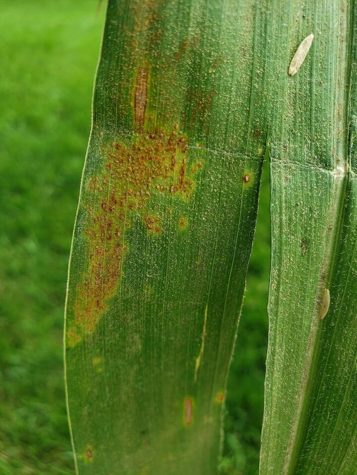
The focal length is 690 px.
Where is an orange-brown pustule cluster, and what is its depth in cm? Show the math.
Location: (120, 212)
Edge pixels: (69, 344), (175, 127)
Size in the image = sqrt((175 - 69)^2 + (344 - 127)^2) = 242 px
Physical size ≈ 3.6 cm
Distance from the camera = focal length * physical size / size in the image = 690 * 3.6 / 242 = 10.3 cm
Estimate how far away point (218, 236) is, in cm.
10.3
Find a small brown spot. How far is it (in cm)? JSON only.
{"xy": [188, 411], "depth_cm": 12.1}
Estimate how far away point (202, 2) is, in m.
0.095
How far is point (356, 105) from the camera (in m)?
0.098
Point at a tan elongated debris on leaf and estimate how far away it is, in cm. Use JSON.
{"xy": [300, 55], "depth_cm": 9.7}
